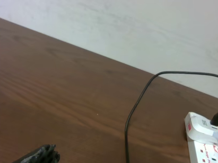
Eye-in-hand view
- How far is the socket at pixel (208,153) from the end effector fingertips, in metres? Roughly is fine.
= 0.27
